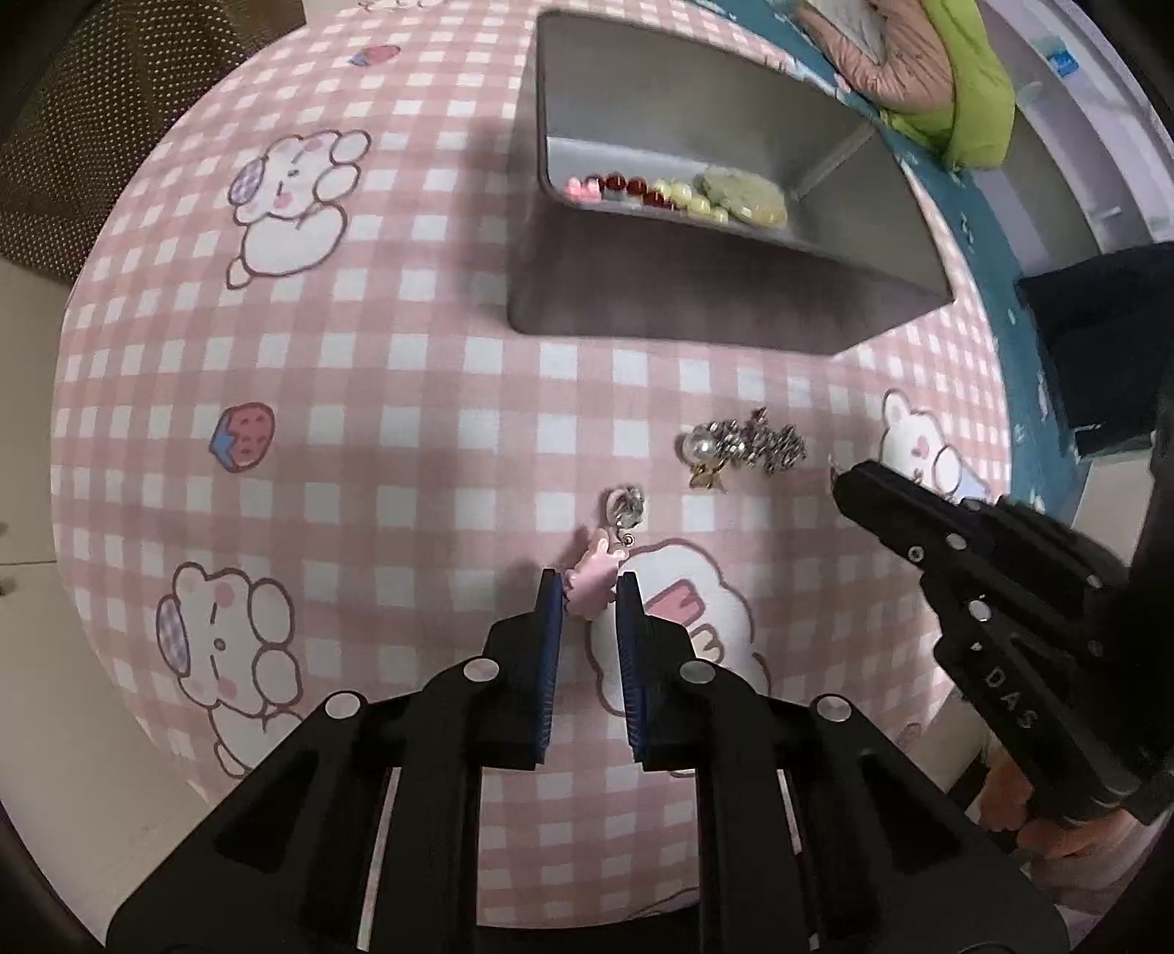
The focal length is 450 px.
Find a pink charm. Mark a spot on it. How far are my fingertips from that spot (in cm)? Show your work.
Where the fingertips would meet: at (586, 589), depth ≈ 13.1 cm
Pink charm: at (588, 581), depth ≈ 13.0 cm
Forward = object depth − fingertip depth = 13.0 − 13.1 = -0.1 cm
Right of the fingertips ≈ 0.1 cm
Down from the fingertips ≈ -0.3 cm
Straight-line distance = √(forward² + right² + down²) = √((-0.1)² + 0.1² + (-0.3)²) = 0.3 cm
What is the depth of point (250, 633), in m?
0.11
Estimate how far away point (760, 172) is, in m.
0.17
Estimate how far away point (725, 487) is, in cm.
15.1
